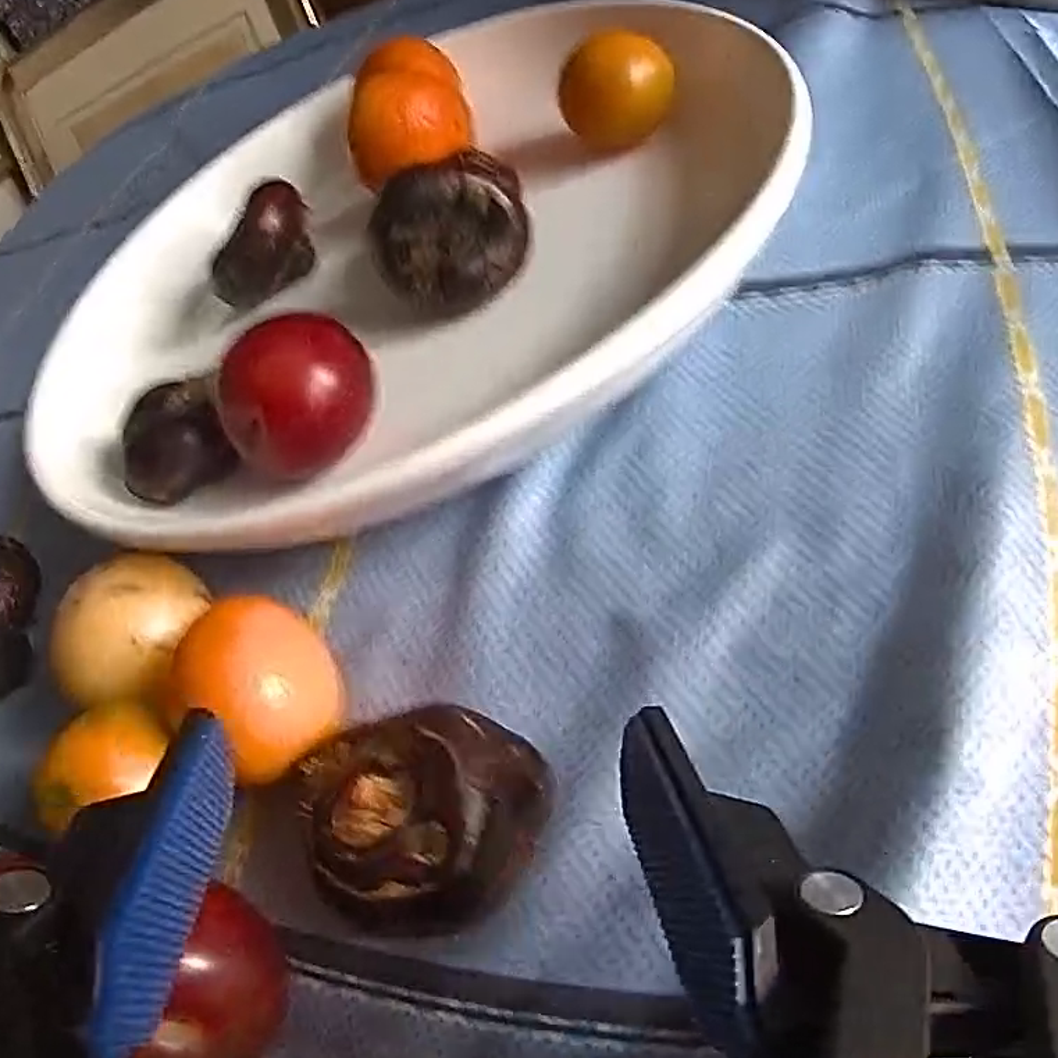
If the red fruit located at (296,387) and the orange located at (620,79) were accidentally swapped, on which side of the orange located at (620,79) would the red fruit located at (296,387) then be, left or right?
Right
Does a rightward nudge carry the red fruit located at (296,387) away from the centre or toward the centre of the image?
Toward the centre
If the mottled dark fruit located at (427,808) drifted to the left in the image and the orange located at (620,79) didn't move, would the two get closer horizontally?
No
